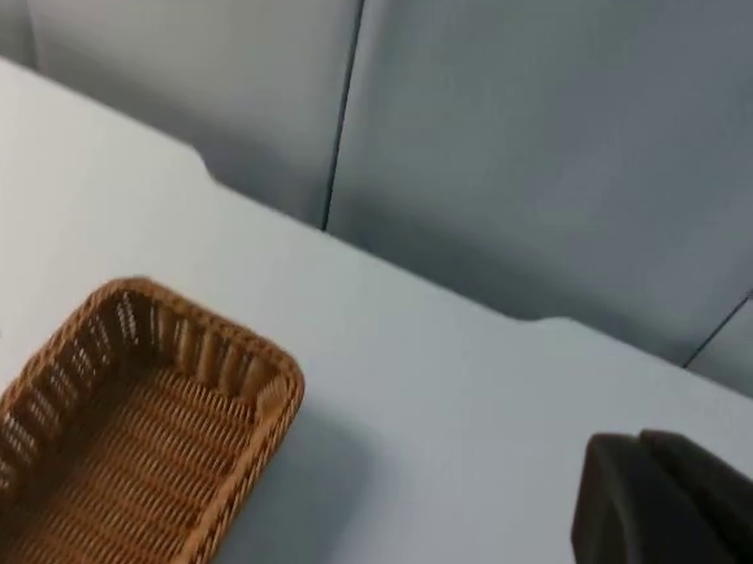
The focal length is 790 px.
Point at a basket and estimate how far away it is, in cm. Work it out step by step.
Pixel: (124, 450)
Opposite edges: (1, 396), (226, 530)
Size in pixels = √((226 − 1)² + (530 − 396)²) = 262 px
True size ≈ 19.5 cm
Distance from the camera = focal length × true size / size in pixels = 790 × 19.5 / 262 = 58.8 cm
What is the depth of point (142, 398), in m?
0.666
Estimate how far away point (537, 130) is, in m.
0.654
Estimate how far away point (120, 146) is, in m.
0.829
